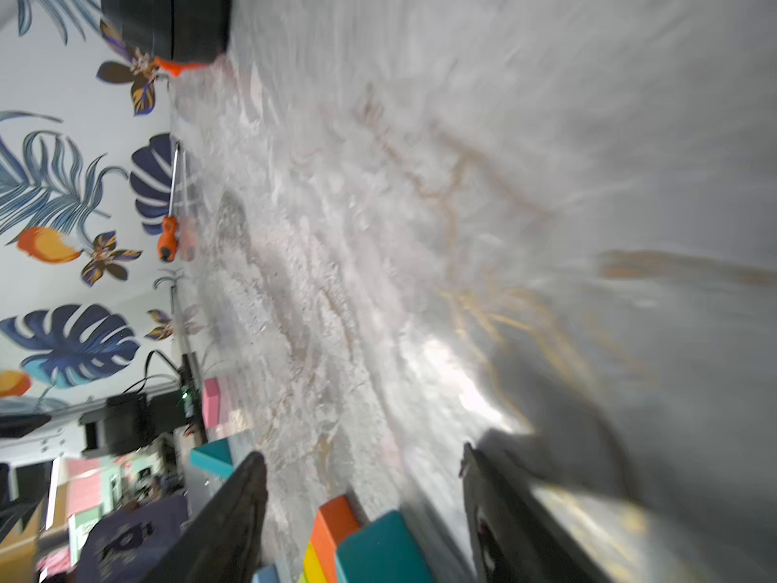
gripper tip distance to the teal block at [378, 555]: 4.0 cm.
